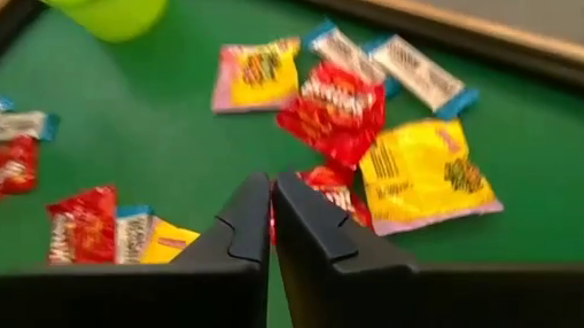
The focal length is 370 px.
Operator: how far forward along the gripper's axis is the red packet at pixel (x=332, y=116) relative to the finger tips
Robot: 18.5 cm
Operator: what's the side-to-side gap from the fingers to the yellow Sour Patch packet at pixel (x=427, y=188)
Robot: Right: 11.8 cm
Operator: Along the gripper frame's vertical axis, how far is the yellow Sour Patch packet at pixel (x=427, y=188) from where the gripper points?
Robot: Down: 7.6 cm
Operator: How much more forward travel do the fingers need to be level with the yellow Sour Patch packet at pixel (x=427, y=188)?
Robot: 12.6 cm
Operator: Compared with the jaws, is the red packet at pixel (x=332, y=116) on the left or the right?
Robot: Right
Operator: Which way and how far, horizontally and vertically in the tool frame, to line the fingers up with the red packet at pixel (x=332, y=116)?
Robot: Right: 6.4 cm and down: 4.4 cm
